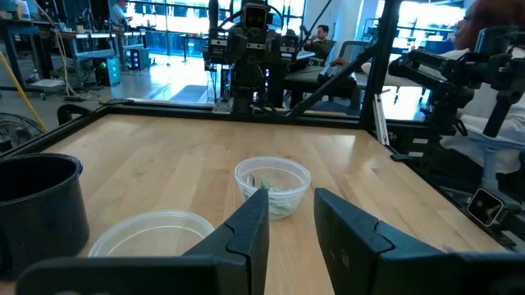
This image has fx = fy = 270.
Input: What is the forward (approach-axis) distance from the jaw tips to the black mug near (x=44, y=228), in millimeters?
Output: 109 mm
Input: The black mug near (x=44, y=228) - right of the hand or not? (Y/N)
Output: N
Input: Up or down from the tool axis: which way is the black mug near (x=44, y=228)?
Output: down
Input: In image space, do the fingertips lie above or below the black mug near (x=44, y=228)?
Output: above
